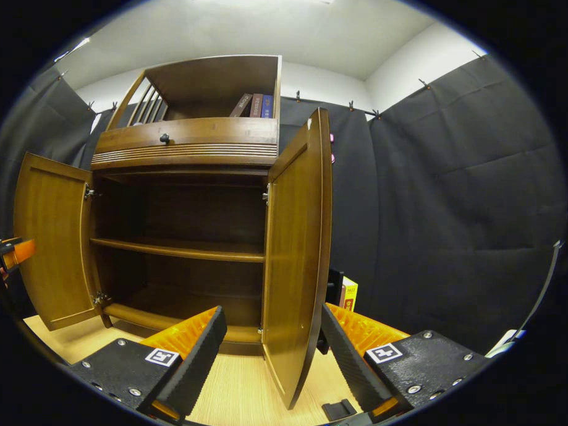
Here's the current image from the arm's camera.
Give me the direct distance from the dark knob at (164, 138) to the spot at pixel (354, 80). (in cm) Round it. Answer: I'd say 252 centimetres.
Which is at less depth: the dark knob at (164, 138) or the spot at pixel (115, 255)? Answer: The dark knob at (164, 138) is closest.
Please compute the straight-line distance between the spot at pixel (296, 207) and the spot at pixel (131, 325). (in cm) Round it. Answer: Straight line: 77 centimetres.
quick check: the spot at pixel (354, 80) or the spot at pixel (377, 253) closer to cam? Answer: The spot at pixel (377, 253) is closer.
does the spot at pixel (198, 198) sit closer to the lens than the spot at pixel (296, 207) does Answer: no
